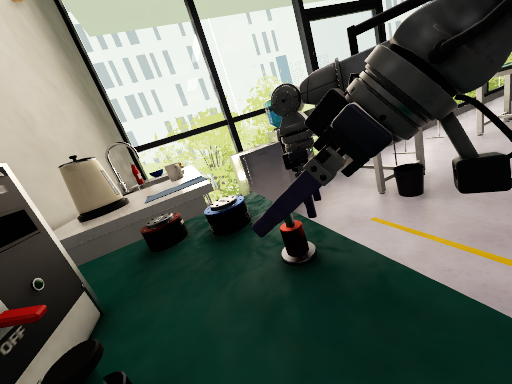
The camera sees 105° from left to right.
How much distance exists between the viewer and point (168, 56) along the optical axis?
20.89 metres

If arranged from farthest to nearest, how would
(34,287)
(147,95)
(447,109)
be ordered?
(147,95)
(34,287)
(447,109)

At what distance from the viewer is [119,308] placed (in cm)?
28.0

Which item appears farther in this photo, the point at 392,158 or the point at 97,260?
the point at 392,158

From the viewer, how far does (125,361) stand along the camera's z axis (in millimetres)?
196

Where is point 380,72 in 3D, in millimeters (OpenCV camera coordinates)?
(80, -77, 128)

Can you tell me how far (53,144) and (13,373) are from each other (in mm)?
1274

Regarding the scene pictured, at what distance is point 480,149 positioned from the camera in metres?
2.41

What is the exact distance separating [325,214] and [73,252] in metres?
2.00

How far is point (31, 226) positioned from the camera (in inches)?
8.62

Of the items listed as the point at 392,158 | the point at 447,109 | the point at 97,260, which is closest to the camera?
the point at 447,109

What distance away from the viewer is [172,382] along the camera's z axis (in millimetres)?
164

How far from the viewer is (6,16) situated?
3.538 ft

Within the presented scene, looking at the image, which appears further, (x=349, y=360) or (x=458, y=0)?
(x=349, y=360)

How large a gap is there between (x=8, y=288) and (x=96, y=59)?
27347 mm

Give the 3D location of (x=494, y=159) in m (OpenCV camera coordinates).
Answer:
(0.151, -0.021, 0.125)

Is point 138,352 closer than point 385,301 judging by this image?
No

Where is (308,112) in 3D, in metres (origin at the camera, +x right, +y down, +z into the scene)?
(0.767, -1.161, 2.888)

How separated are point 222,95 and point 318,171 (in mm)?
2887

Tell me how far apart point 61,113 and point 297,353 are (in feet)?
5.73

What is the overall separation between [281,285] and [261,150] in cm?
219.0

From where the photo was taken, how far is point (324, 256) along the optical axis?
0.812ft

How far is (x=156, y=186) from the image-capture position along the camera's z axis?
3.898 feet
